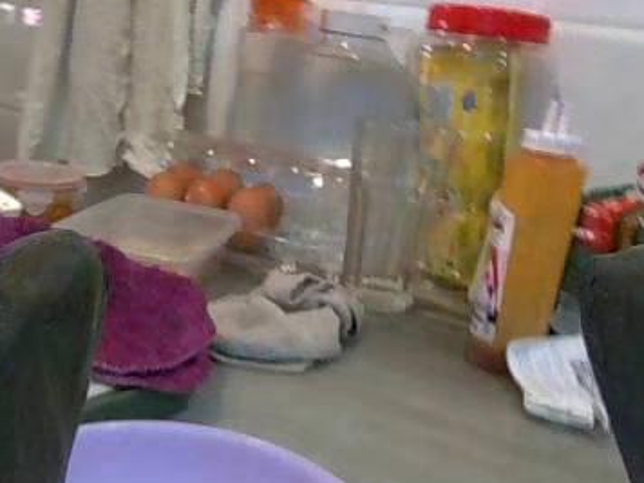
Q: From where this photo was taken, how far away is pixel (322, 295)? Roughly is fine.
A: 49cm.
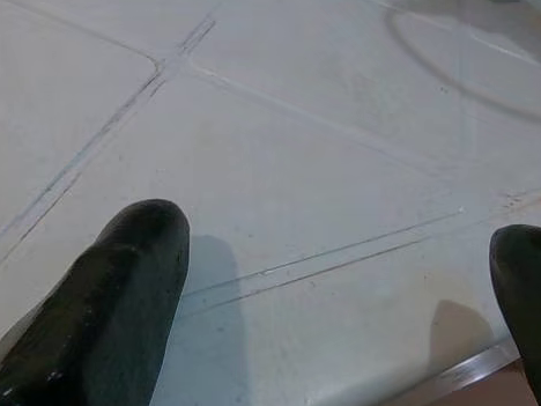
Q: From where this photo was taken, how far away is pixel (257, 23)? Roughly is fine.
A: 20cm.
